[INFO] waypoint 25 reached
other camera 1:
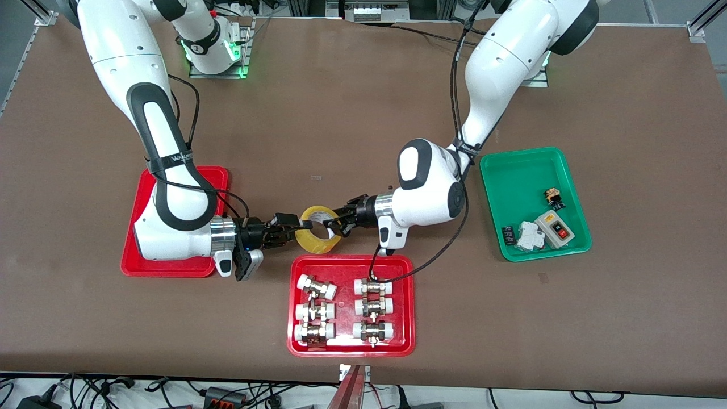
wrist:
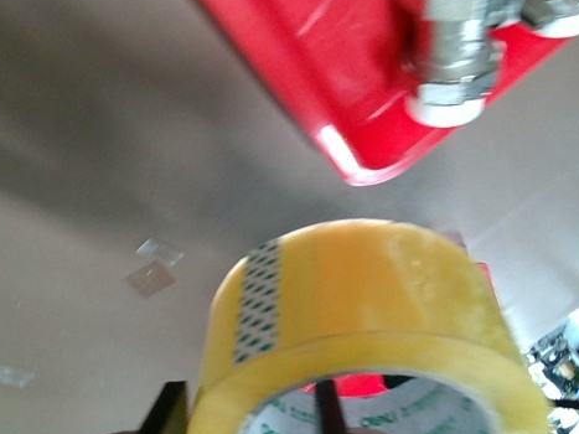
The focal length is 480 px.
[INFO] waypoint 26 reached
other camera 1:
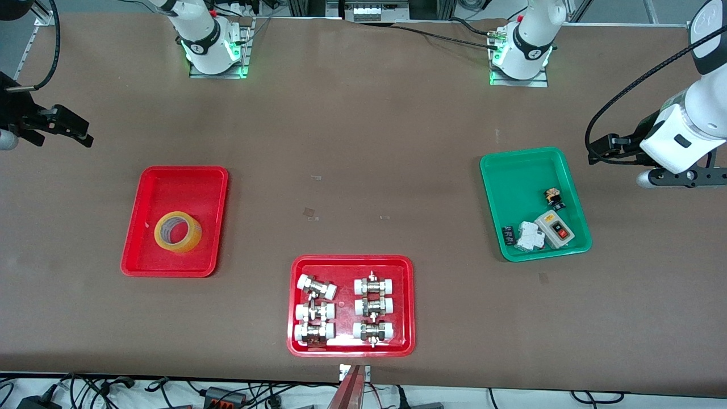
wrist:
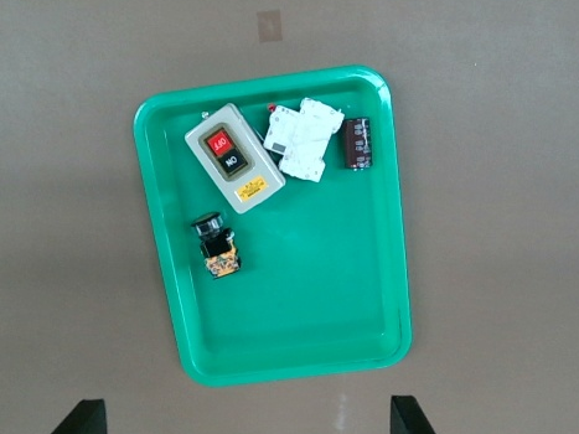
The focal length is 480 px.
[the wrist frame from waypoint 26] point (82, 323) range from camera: 56.6 centimeters.
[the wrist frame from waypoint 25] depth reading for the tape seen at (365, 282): 12.9 centimeters.
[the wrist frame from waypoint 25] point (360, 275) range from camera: 13.1 centimeters.
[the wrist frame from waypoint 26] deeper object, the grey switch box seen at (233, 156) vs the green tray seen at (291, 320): The green tray.
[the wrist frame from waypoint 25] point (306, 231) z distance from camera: 15.3 centimeters.
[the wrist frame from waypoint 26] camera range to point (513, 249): 54.1 centimeters.
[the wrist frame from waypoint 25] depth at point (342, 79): 26.0 centimeters.
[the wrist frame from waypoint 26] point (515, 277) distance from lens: 54.8 centimeters.
